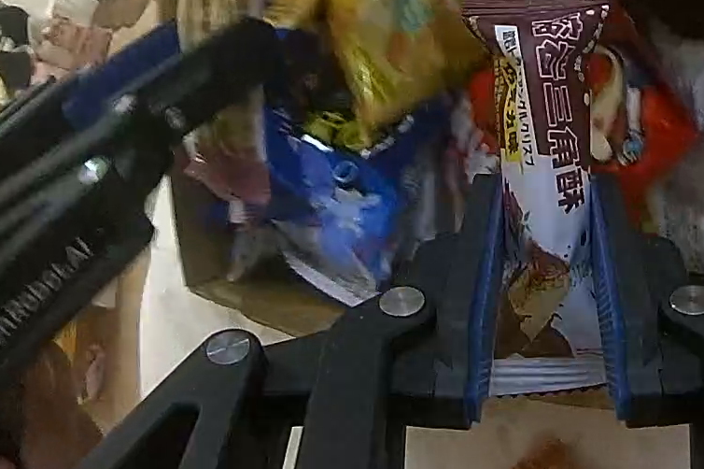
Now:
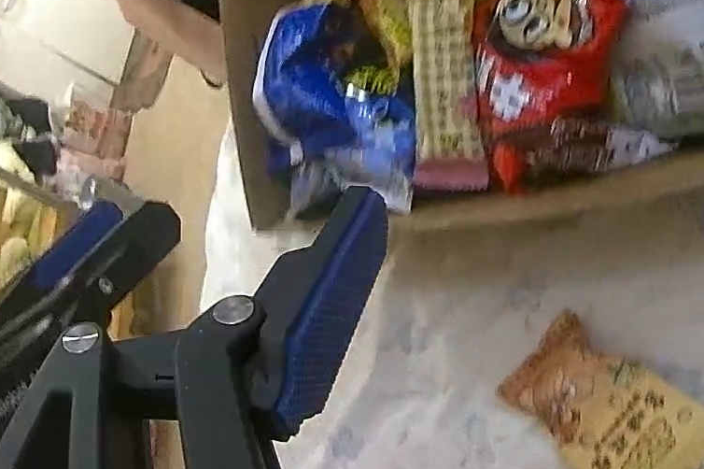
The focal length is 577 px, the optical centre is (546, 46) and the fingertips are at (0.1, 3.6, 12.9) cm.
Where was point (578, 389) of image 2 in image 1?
out of view
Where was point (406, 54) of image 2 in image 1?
[383, 114]
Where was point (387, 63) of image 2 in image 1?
[355, 116]
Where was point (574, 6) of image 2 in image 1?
[622, 108]
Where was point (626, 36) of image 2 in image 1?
[688, 165]
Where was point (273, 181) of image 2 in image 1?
[210, 238]
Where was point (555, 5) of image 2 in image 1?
[593, 96]
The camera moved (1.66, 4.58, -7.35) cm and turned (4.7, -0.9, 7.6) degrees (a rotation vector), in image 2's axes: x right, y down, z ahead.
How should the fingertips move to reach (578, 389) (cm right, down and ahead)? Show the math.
Match in image 1: out of view, so can't triangulate
Depth by eye ≈ 21.4 cm
Right of the camera ≈ 1.4 cm
Down from the camera ≈ 14.6 cm
From the fingertips = (right, down, depth) - fingertips = (1.4, 14.6, 21.4) - (0.1, 3.6, 12.9) = (1.3, 11.0, 8.5) cm
Between the fingers? no
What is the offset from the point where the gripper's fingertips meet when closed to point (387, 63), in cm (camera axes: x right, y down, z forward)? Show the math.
Match in image 1: (355, 116)
Lens distortion: small
Without the rotation = (355, 116) rotated by (-4.7, 0.9, -7.6) degrees = (376, 188)
Shift in y = 188 - 63 = 125 px
Pixels from centre = 188 - 46 = 142 px
Depth = (focal length · move down - pixels from centre · move ahead) / shift = (577 · 4.58 - 142 · (-7.35)) / 125 = (2642.66 - (-1043.7)) / 125 = 3686.36 / 125 = 29.5 cm
Right of the camera ≈ -8.4 cm
Down from the camera ≈ 0.9 cm
From the fingertips = (right, down, depth) - fingertips = (-8.4, 0.9, 29.5) - (0.1, 3.6, 12.9) = (-8.5, -2.7, 16.6) cm
Between the fingers? no
